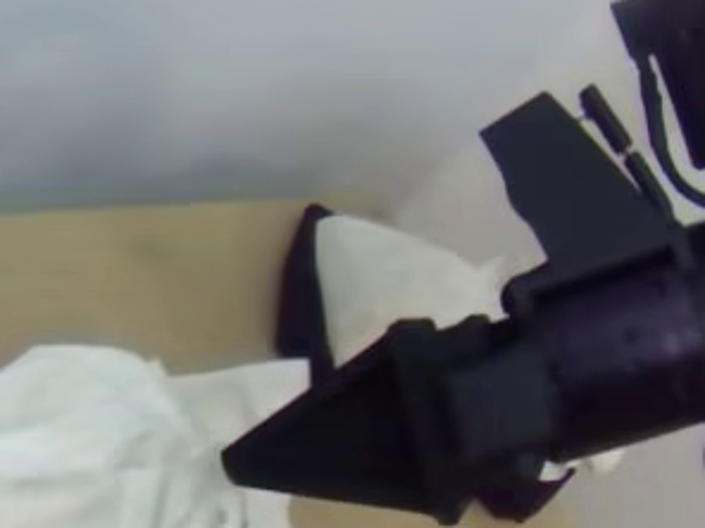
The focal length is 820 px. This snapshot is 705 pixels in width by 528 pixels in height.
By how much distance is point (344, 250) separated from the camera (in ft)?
1.956

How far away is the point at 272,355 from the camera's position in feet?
1.885

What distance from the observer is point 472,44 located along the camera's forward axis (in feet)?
2.781

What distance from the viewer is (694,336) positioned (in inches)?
8.91

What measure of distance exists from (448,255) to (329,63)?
0.650 ft

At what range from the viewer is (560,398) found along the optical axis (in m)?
0.234

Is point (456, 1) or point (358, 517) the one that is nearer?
point (358, 517)

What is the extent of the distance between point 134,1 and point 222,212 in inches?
7.86

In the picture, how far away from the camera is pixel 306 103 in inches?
29.05

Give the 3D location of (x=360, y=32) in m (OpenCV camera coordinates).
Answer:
(0.017, -0.198, 0.696)

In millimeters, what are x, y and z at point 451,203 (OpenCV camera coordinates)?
(153, -93, 1248)

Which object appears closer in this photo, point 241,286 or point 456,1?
point 241,286

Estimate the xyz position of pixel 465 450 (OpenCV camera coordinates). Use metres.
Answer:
(0.030, 0.045, 0.201)

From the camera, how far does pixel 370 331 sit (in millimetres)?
553

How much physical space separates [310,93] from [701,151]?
20.84 inches

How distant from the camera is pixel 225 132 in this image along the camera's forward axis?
27.19 inches

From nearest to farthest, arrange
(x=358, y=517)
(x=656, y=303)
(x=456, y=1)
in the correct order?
(x=656, y=303), (x=358, y=517), (x=456, y=1)

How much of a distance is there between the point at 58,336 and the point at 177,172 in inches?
10.31

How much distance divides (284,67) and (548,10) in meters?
0.393

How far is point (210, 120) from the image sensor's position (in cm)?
66.1

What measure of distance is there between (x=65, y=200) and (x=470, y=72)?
48.9 centimetres

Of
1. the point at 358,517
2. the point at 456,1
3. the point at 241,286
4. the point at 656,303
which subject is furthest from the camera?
the point at 456,1
